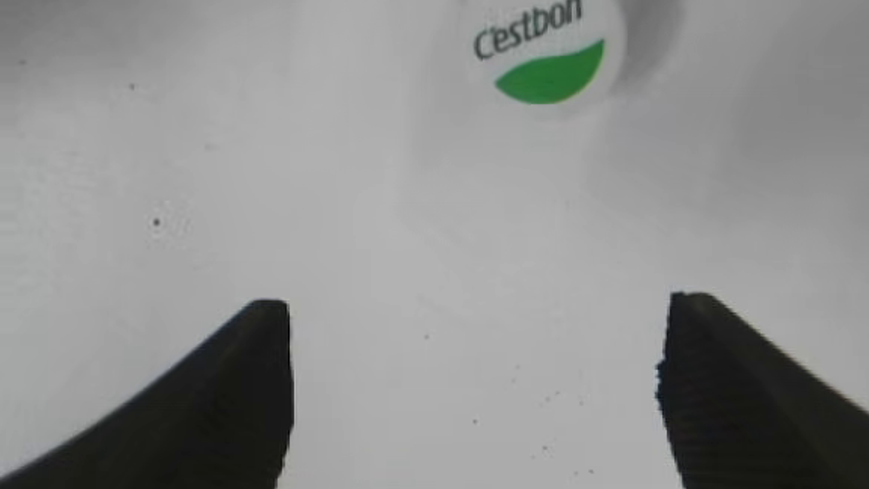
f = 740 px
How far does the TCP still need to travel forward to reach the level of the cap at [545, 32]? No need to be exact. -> 0.03 metres
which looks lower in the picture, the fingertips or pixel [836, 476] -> pixel [836, 476]
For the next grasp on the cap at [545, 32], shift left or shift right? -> right
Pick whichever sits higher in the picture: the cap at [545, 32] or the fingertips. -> the cap at [545, 32]
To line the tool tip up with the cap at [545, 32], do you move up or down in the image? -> up
